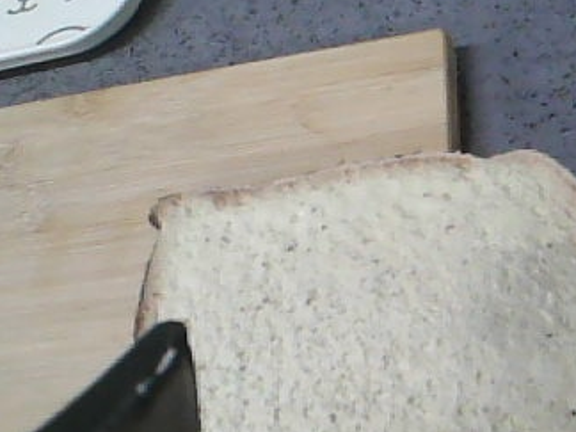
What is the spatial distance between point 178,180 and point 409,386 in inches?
4.96

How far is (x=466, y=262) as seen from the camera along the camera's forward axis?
0.234 meters

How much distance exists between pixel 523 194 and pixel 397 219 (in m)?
0.037

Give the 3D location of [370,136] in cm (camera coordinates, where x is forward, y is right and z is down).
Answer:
(29.2, 2.8, -2.7)

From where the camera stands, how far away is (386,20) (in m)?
0.341

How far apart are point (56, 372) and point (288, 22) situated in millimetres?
163

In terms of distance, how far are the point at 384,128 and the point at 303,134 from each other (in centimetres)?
3.0

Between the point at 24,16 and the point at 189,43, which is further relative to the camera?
the point at 24,16

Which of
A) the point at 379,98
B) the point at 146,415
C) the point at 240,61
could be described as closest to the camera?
the point at 146,415

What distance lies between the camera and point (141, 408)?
0.095m

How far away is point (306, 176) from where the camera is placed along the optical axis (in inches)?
10.58

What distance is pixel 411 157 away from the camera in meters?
0.257

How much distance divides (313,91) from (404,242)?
0.087 metres

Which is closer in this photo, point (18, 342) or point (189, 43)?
point (18, 342)

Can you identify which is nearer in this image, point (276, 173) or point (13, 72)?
point (276, 173)

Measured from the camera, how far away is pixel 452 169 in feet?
0.822

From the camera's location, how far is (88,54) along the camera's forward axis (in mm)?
396

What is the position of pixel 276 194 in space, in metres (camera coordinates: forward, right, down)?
(0.270, -0.003, -0.007)

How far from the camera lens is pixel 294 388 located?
0.235m

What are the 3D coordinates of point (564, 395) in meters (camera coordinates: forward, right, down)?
(0.207, 0.066, 0.043)

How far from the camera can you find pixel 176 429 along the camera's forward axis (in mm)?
105

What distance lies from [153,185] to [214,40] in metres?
0.086

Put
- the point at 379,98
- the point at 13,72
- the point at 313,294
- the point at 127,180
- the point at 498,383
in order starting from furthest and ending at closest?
1. the point at 13,72
2. the point at 127,180
3. the point at 379,98
4. the point at 313,294
5. the point at 498,383
